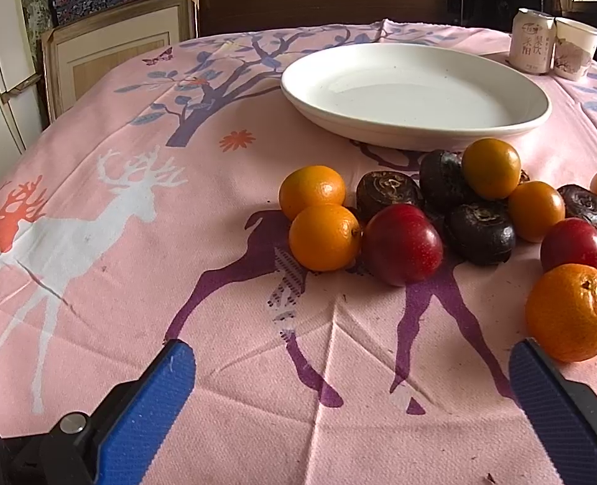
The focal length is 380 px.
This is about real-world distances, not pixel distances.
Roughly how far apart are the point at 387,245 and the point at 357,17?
3.843 ft

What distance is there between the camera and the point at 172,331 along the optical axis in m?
0.188

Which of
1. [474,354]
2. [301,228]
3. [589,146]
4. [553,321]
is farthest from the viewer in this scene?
[589,146]

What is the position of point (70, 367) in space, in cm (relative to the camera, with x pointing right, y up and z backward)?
(-12.5, -6.6, -17.3)

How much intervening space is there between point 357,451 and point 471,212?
14.3 centimetres

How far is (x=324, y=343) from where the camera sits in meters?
0.175

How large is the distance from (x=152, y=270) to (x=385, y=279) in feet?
0.450

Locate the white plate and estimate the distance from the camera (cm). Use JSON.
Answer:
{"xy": [415, 95], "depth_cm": 35.6}

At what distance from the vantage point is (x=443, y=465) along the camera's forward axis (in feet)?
0.399

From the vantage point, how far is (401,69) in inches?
16.28

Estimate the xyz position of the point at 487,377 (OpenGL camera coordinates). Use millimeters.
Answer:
(82, -61, -148)

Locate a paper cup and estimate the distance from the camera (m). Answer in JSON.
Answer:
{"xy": [576, 46], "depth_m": 0.371}

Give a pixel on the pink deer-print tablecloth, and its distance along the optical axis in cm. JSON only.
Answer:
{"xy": [45, 263], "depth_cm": 23.0}

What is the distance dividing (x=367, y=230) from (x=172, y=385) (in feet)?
0.395

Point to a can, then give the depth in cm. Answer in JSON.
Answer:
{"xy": [532, 40], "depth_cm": 39.8}

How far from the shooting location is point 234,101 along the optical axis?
393 mm

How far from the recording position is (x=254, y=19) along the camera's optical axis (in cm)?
110.5

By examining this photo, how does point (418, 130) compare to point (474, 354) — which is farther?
point (418, 130)

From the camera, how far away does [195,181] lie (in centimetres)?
28.8

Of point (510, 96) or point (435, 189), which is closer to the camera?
point (435, 189)

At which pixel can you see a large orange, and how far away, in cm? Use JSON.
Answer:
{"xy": [573, 313], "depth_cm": 12.7}

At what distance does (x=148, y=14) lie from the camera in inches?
41.35
